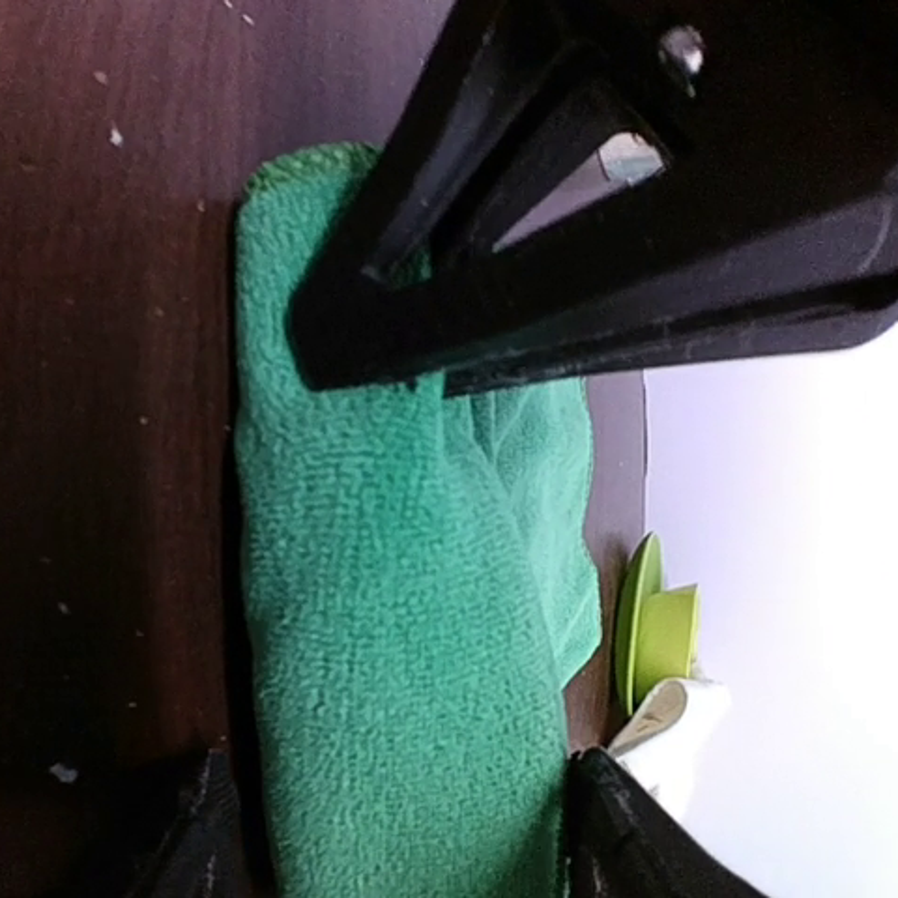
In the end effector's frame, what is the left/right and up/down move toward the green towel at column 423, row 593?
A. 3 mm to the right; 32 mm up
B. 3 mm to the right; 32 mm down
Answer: A
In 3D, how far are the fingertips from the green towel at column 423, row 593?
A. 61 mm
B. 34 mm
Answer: B
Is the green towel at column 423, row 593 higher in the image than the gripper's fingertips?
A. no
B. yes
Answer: B
